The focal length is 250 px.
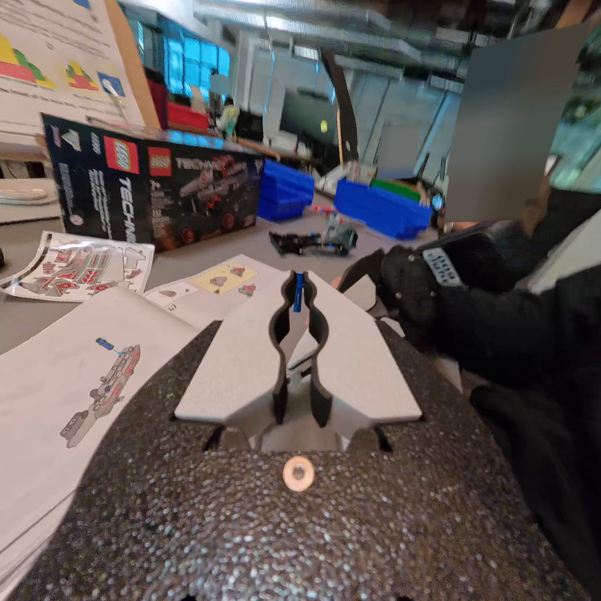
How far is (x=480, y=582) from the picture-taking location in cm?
3.8

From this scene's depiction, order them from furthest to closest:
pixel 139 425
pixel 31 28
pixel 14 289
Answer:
pixel 31 28 > pixel 14 289 > pixel 139 425

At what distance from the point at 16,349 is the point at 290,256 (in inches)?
14.23

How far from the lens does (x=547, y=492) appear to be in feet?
0.68

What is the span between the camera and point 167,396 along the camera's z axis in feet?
0.23

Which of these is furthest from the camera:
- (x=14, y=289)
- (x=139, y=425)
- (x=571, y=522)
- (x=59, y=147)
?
(x=59, y=147)

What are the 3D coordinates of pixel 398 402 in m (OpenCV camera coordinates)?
(0.026, 0.027, 0.068)

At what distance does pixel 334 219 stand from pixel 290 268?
13.5 centimetres

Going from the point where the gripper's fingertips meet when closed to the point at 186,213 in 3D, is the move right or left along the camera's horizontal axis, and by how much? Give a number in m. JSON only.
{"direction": "left", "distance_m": 0.167}

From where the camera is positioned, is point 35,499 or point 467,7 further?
point 467,7

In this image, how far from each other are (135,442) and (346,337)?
6.6 centimetres

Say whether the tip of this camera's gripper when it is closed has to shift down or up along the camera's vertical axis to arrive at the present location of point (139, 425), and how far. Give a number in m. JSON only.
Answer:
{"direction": "down", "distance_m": 0.045}

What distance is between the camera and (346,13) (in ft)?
14.37

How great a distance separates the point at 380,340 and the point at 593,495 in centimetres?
25.8

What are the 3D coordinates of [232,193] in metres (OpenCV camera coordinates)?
(-0.119, -0.188, 0.443)

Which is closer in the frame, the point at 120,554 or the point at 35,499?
the point at 120,554

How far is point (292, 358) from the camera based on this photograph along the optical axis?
0.629ft

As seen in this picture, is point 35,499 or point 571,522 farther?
point 571,522

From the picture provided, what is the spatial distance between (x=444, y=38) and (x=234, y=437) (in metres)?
6.33

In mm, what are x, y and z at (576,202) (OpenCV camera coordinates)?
(1077, -382, 984)

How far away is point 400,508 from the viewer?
1.78 inches

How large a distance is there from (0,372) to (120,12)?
519mm

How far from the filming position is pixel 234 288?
1.088 ft

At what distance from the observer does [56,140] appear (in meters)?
0.26

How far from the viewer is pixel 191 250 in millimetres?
390

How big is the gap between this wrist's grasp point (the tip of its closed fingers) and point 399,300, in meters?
0.12

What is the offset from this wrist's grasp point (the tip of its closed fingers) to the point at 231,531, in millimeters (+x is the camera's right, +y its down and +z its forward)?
(-12, 54, -110)
